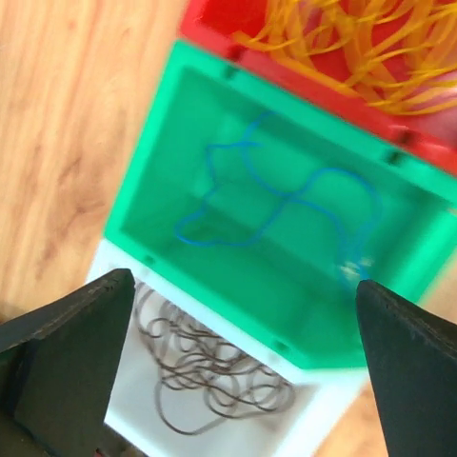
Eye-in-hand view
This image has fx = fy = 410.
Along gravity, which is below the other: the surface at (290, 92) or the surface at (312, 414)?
The surface at (312, 414)
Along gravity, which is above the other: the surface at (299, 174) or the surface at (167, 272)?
The surface at (167, 272)
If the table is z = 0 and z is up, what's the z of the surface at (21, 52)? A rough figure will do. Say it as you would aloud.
Zero centimetres
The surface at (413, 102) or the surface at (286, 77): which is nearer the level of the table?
The surface at (413, 102)
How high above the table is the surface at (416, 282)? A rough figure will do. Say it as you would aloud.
Four centimetres
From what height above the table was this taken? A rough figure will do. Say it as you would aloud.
Twenty-seven centimetres
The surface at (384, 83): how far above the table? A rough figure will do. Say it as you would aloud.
Two centimetres
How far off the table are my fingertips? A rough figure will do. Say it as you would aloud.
Fourteen centimetres
